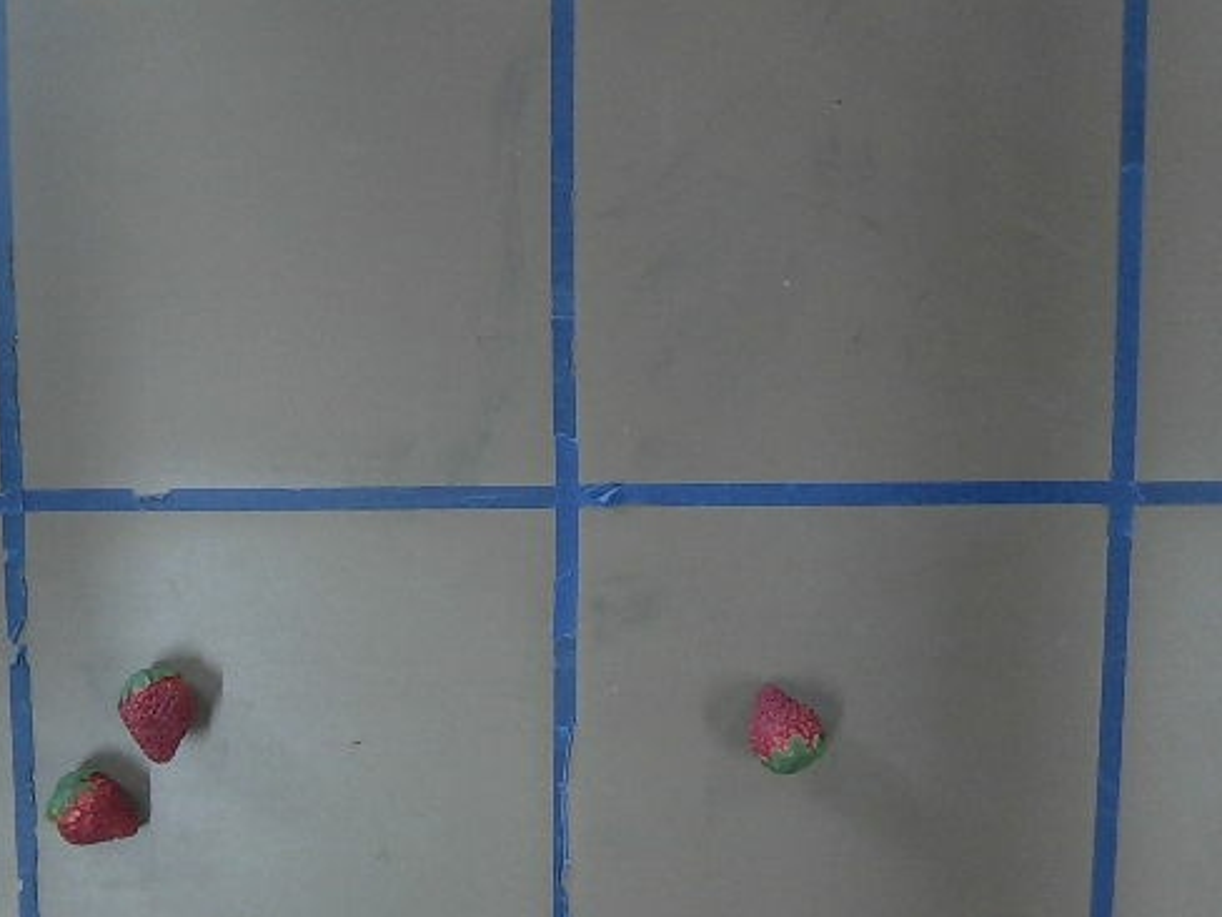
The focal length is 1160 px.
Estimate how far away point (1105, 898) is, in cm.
51.1
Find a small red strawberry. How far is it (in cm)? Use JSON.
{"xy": [156, 705], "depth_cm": 48.8}
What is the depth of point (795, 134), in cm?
48.2
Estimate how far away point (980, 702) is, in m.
0.504
